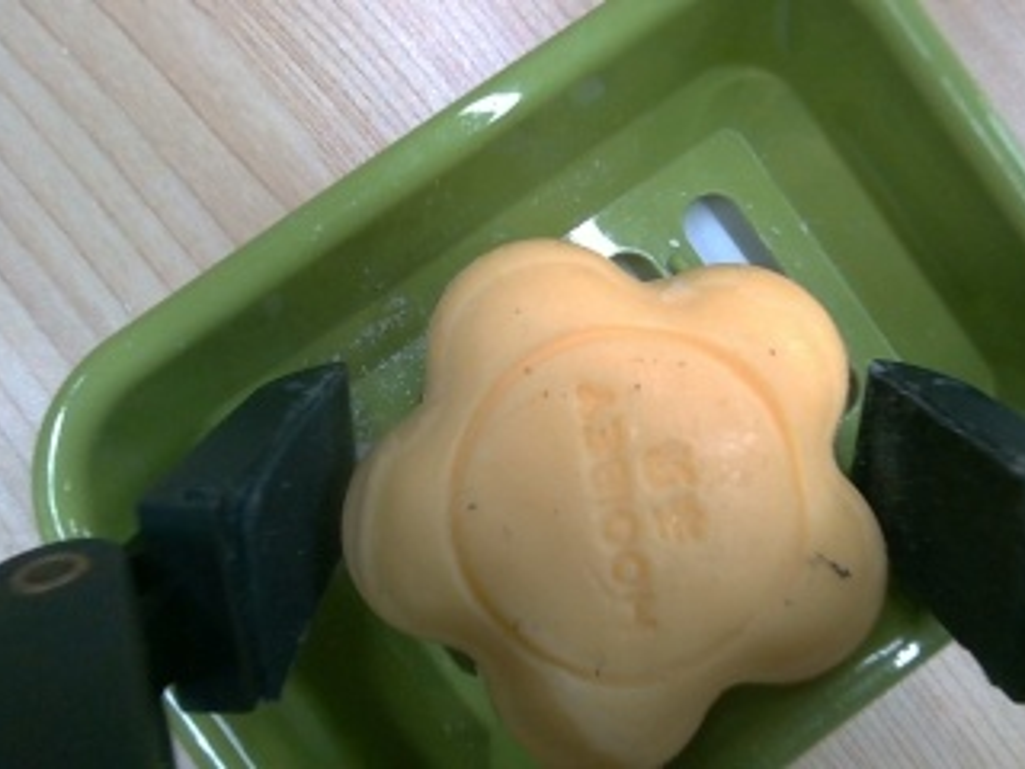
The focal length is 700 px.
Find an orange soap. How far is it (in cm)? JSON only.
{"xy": [616, 495], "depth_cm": 6.6}
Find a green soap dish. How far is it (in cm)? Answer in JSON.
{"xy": [129, 398], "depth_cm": 8.2}
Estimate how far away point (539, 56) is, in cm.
8.2
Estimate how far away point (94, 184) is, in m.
0.115
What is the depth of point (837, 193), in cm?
10.3
